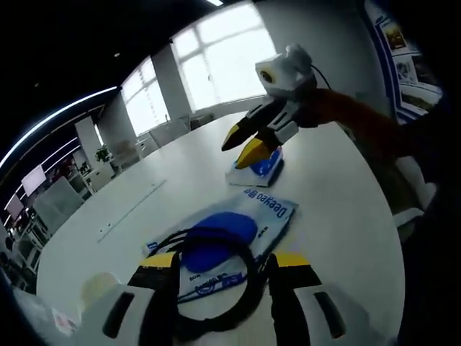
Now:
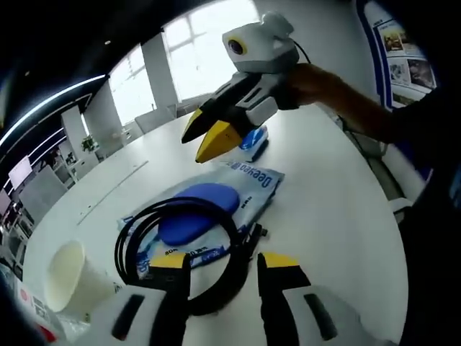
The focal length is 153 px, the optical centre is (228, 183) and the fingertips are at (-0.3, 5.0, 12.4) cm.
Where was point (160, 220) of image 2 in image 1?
[183, 248]
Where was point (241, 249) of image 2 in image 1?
[256, 276]
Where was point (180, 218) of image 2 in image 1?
[202, 247]
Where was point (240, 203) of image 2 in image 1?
[257, 233]
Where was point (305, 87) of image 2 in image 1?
[323, 111]
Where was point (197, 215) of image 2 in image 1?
[216, 246]
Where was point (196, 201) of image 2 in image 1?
[216, 232]
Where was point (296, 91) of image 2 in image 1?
[315, 114]
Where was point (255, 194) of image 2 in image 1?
[271, 224]
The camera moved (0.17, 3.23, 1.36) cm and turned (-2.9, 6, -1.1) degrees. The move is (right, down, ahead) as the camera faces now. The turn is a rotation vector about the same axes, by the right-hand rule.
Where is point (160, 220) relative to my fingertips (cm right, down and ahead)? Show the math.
In image 1: (183, 248)
Lens distortion: too large to triangulate
Depth by eye ≈ 17.7 cm
Right of the camera ≈ -8.7 cm
Down from the camera ≈ 4.7 cm
From the fingertips = (right, down, depth) - fingertips = (-8.7, 4.7, 17.7) - (-0.3, 5.0, 12.4) = (-8.4, -0.3, 5.3) cm
Would closing now pinch that exact spot? no
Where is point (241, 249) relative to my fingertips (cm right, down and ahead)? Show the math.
In image 1: (256, 276)
Lens distortion: too large to triangulate
Depth by eye ≈ 13.3 cm
Right of the camera ≈ 1.1 cm
Down from the camera ≈ 6.2 cm
From the fingertips = (right, down, depth) - fingertips = (1.1, 6.2, 13.3) - (-0.3, 5.0, 12.4) = (1.4, 1.2, 0.9) cm
Would closing now pinch that exact spot? maybe
